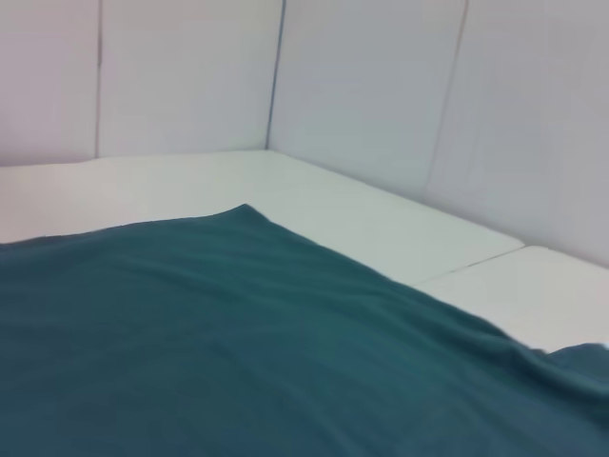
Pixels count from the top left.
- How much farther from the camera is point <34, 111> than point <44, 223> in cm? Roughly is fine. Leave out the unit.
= 20
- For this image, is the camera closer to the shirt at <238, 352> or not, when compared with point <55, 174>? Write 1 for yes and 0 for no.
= 1
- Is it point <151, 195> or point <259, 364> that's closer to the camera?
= point <259, 364>
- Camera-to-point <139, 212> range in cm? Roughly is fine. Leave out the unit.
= 75
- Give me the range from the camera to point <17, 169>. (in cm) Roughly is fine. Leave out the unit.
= 85
